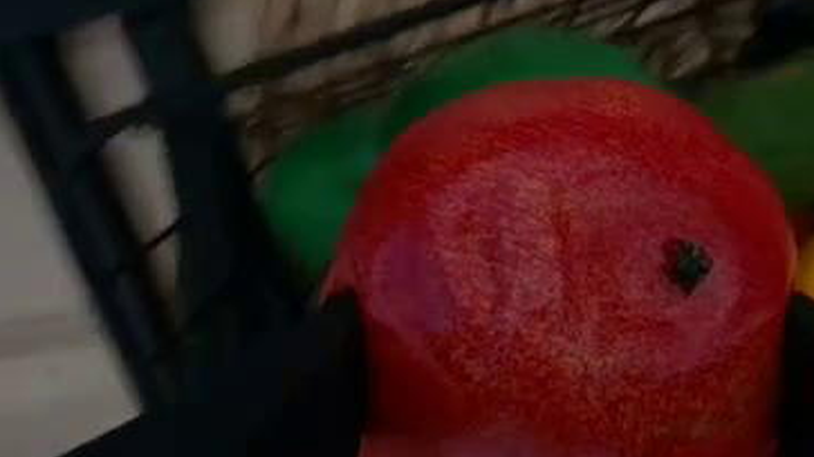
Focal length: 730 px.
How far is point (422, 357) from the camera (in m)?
0.09
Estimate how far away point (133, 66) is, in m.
0.28
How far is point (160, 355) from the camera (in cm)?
30.4
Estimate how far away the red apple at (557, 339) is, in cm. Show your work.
True size ≈ 5.4 cm
Opposite edges: (368, 339), (779, 339)
Size in pixels = 779 − 368 = 411 px
Distance = focal length × true size ÷ size in pixels = 730 × 5.4 ÷ 411 = 9.6 cm
